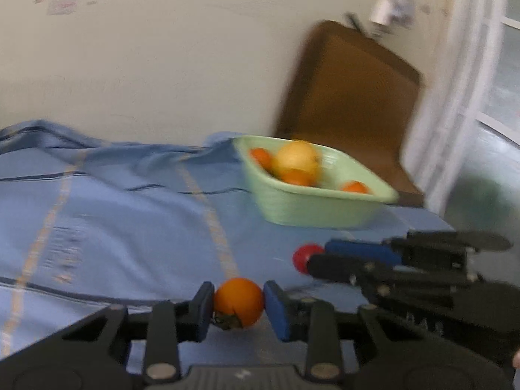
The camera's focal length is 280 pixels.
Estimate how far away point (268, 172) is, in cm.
34.8
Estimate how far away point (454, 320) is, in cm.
8.4
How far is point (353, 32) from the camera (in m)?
0.359
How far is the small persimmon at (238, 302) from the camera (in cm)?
14.6
